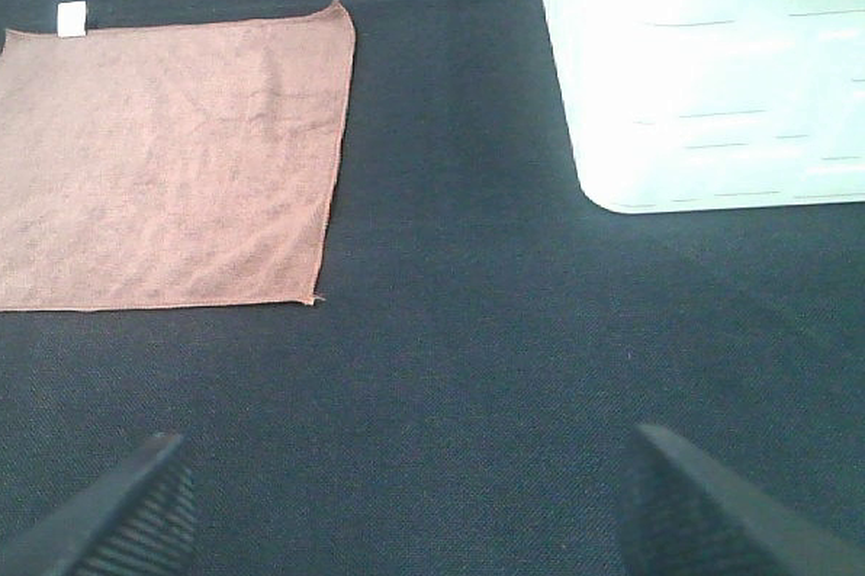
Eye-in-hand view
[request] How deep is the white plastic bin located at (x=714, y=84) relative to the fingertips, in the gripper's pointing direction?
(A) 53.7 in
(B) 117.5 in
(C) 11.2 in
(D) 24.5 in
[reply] C
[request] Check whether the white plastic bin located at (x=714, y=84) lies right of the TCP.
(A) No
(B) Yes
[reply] B
